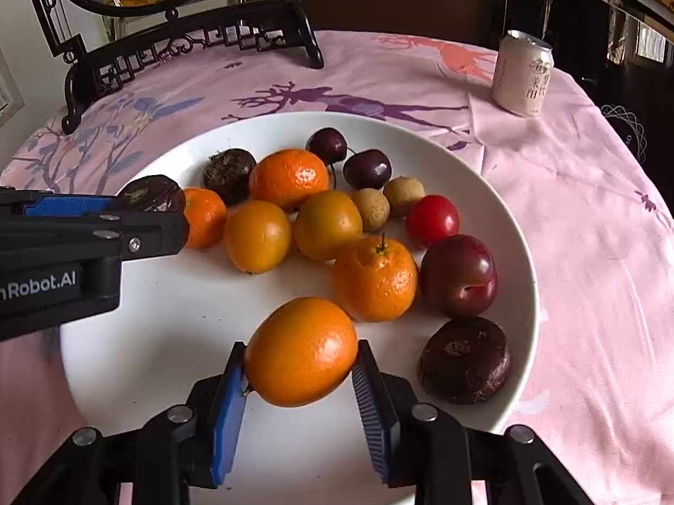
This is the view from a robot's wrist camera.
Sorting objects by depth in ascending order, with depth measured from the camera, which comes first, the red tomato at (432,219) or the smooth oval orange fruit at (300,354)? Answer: The smooth oval orange fruit.
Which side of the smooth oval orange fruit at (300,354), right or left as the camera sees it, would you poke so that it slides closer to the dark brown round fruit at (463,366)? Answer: Left.
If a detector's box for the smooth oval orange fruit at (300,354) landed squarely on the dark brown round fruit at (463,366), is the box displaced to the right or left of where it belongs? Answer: Right.
